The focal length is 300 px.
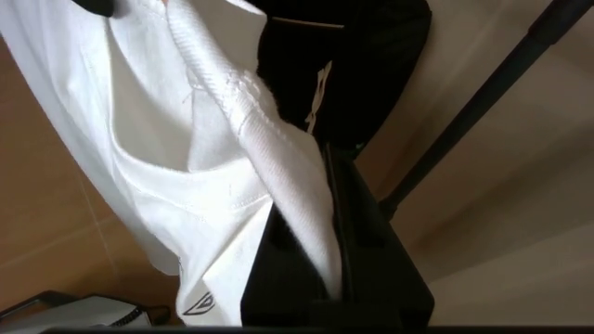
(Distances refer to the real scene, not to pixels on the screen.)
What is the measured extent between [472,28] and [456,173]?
1.014 ft

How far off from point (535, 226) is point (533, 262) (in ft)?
0.287

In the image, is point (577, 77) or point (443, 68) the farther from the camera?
point (443, 68)

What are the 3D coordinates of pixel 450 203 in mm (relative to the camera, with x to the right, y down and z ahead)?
(381, 88, 731)

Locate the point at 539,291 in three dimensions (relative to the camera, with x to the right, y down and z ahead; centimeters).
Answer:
(50.7, 25.6, 61.3)

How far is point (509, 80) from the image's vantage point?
253mm

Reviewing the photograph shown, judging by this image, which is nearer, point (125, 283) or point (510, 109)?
point (510, 109)

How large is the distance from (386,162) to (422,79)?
0.289 meters

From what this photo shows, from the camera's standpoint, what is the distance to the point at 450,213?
0.741 m

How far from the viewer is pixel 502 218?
0.617m

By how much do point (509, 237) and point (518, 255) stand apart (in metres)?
0.041

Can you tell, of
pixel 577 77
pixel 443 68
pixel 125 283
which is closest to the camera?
pixel 577 77

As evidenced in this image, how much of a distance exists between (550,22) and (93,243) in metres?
1.277

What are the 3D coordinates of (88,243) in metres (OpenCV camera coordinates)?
(-0.724, 0.266, 1.045)

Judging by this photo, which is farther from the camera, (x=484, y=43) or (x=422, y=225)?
(x=422, y=225)

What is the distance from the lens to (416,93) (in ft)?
2.314

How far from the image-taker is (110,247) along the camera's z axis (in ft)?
3.449

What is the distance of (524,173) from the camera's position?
54.7cm

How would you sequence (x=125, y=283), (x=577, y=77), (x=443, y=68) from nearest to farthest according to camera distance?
(x=577, y=77) < (x=443, y=68) < (x=125, y=283)

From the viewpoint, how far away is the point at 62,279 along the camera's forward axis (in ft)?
3.198

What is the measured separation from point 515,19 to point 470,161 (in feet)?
0.924

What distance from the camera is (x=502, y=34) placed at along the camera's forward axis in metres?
0.506

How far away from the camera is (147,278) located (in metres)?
1.026
